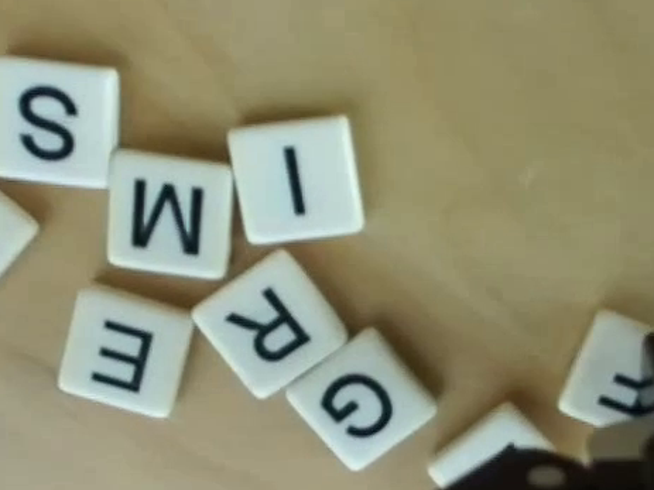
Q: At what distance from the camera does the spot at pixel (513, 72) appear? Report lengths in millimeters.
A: 161
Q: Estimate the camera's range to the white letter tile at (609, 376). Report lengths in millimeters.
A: 167
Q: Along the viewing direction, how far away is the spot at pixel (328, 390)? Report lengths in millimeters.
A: 176
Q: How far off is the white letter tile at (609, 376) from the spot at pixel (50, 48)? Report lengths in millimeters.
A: 103
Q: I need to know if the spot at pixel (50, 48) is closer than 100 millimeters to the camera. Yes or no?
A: No
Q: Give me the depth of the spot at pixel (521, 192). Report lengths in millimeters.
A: 165
